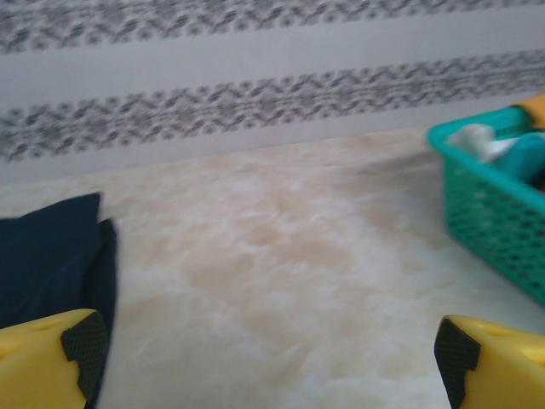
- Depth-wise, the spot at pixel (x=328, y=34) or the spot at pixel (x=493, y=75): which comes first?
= spot at pixel (x=328, y=34)
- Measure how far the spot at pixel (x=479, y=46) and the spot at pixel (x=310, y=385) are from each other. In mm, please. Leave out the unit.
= 545
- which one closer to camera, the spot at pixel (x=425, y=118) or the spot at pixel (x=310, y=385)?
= spot at pixel (x=310, y=385)
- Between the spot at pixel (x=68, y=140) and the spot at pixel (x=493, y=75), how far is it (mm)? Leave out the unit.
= 658
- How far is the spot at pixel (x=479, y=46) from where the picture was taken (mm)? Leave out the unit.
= 505
